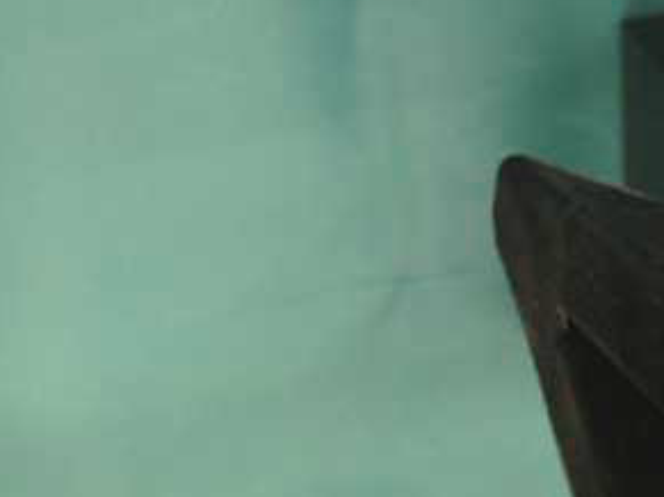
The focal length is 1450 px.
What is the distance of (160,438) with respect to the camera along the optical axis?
45.9 centimetres

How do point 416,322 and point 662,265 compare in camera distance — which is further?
point 416,322

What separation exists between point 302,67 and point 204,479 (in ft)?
0.481

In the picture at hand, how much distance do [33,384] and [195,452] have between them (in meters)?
0.058

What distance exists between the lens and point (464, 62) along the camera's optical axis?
1.344 ft

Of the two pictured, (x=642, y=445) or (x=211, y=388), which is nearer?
(x=642, y=445)

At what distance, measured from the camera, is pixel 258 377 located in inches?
17.85

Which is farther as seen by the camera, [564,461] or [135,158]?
[135,158]

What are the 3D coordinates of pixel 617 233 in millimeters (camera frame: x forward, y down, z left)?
(131, -1, -25)

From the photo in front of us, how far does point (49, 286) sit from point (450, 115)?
0.127 m

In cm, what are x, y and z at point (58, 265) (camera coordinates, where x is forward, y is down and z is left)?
(42.0, 0.5, 7.9)

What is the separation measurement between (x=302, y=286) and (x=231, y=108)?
0.064 metres

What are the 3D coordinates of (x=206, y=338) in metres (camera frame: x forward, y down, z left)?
(0.443, 0.027, 0.038)

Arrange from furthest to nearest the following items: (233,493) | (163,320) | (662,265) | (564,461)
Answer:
1. (233,493)
2. (163,320)
3. (564,461)
4. (662,265)

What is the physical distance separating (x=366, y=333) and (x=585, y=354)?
309mm

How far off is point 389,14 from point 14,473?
0.612ft

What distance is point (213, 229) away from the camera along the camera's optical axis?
16.63 inches

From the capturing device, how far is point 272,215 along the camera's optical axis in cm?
42.4

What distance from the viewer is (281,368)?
45.3 cm

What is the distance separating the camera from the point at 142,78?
393 millimetres

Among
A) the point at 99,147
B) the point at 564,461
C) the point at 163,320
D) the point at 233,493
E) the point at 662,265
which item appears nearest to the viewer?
the point at 662,265

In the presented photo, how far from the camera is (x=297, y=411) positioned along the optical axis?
0.463 m

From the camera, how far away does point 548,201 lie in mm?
144
